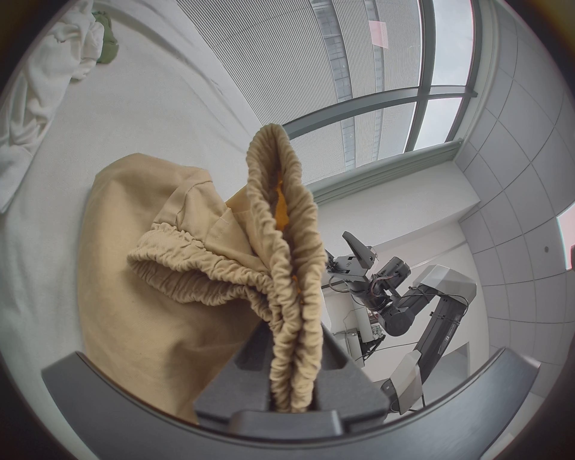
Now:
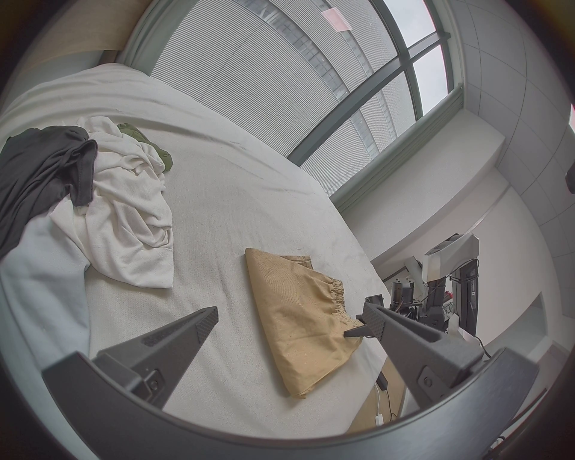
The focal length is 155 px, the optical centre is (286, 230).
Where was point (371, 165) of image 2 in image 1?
[344, 175]
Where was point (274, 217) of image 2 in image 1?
[215, 174]
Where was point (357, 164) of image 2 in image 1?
[331, 169]
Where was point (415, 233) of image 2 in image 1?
hidden
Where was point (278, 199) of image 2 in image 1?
[232, 158]
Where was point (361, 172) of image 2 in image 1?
[331, 178]
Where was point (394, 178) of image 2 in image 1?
[359, 196]
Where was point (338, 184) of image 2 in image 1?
[305, 182]
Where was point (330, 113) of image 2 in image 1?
[327, 108]
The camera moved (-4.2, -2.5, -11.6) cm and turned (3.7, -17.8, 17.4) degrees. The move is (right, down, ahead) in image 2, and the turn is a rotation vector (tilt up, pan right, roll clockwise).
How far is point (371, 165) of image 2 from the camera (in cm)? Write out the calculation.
Match in image 1: (344, 175)
Lens distortion: too large to triangulate
Depth ~ 159.2 cm
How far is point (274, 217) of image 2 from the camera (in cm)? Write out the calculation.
Match in image 1: (215, 174)
Lens distortion: too large to triangulate
Depth ~ 46.1 cm
